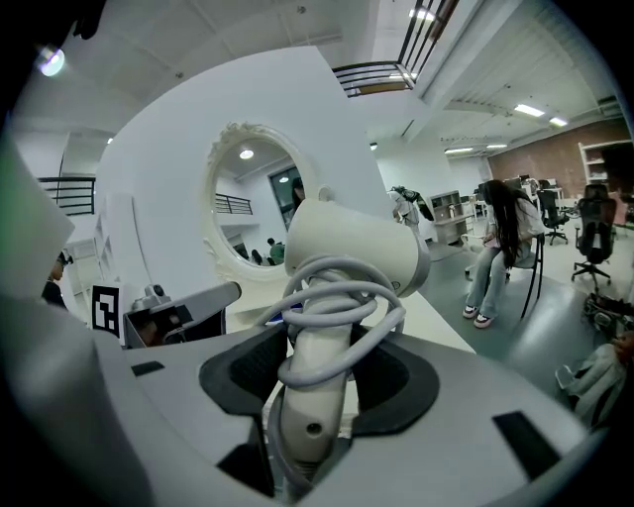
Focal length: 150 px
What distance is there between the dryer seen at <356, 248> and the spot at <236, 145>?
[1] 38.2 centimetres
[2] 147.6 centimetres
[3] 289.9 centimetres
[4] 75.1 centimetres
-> 4
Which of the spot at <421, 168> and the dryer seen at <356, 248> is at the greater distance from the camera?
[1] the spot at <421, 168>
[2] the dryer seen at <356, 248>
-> 1
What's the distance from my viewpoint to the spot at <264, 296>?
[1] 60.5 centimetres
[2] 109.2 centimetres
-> 1
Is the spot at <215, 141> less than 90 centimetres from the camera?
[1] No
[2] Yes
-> 2
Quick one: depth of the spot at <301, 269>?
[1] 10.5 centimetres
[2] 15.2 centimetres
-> 1
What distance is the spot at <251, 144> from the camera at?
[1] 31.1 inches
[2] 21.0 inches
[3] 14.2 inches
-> 2
